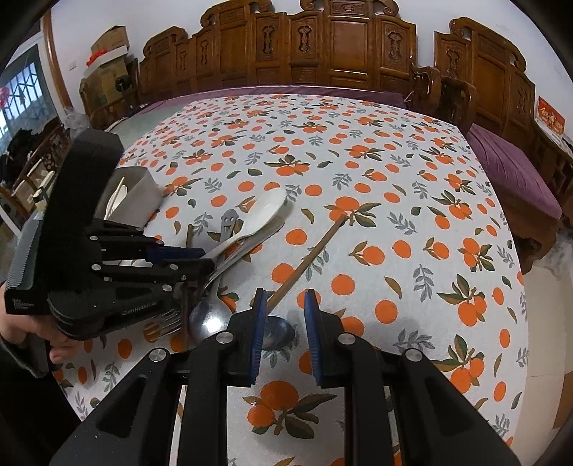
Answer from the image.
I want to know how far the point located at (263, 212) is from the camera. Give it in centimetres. 24.3
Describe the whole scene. A black gripper reaches over a table covered with a white cloth printed with orange fruit and grey-green leaves, where several utensils lie in a loose pile. A hand is visible at the left edge beside a black device. Carved wooden bench seating with purple cushions runs around the far side of the table.
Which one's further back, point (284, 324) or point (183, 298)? point (183, 298)
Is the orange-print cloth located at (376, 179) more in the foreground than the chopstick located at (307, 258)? no
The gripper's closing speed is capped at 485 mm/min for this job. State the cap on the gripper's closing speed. 485 mm/min
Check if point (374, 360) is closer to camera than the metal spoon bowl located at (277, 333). yes
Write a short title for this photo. Gripper Over Utensils on a Patterned Tablecloth
